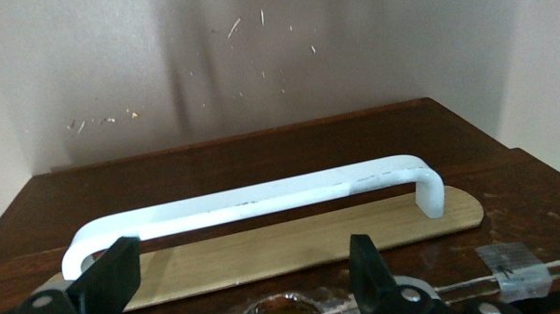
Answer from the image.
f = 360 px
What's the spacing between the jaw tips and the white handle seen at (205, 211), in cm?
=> approximately 2.5 centimeters
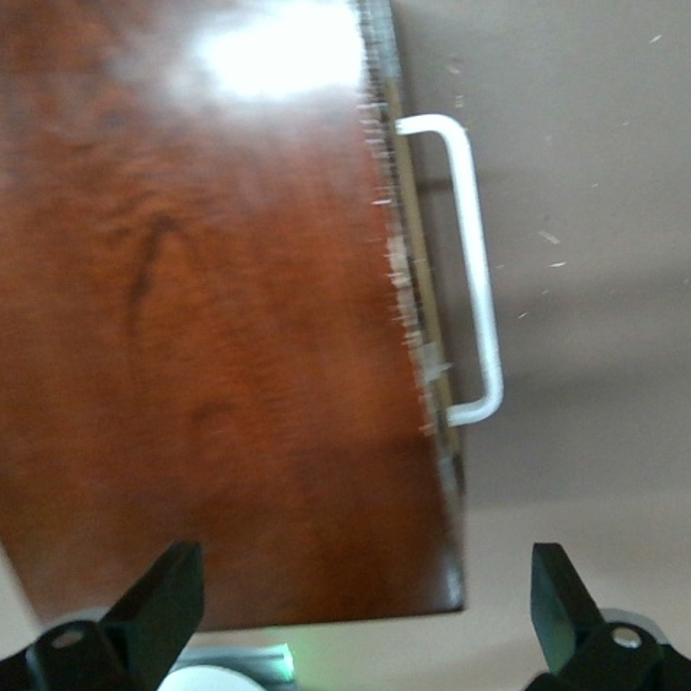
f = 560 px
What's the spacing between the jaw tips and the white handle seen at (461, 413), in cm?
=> approximately 18.4 centimeters
